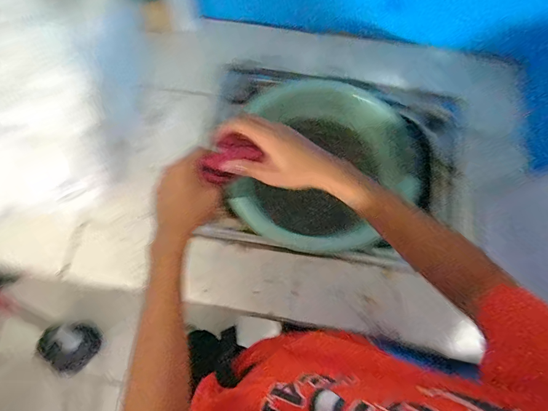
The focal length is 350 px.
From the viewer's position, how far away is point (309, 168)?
42.7 cm

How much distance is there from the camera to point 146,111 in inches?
26.39

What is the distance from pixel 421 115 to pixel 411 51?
13.4 centimetres

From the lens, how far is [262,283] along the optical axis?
60.6 cm

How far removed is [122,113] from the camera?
2.089ft

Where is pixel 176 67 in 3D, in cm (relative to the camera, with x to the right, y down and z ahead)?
(-19.9, -28.1, 70.0)

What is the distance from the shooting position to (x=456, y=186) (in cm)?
66.6

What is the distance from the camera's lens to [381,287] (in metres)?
0.599

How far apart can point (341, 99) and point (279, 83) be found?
0.131 metres

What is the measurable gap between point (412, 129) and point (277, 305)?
43.0cm

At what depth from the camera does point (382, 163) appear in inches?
29.05

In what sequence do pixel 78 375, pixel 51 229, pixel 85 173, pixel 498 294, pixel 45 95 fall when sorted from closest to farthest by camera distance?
pixel 498 294, pixel 45 95, pixel 85 173, pixel 51 229, pixel 78 375

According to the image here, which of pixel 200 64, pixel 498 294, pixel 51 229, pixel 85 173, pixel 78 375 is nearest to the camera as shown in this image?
pixel 498 294

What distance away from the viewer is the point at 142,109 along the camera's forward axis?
66.7 centimetres

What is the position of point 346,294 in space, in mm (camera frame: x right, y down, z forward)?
(123, 151, 597)

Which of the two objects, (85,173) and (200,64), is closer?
(85,173)

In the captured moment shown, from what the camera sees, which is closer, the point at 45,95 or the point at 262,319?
the point at 45,95

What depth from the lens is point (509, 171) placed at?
620 millimetres

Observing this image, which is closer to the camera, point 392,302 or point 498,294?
point 498,294

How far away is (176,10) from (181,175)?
1.286 feet

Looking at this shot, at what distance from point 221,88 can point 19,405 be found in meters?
1.369

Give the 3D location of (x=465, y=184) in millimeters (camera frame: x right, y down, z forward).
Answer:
(354, -38, 658)

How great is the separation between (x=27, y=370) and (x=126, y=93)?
1.224 metres
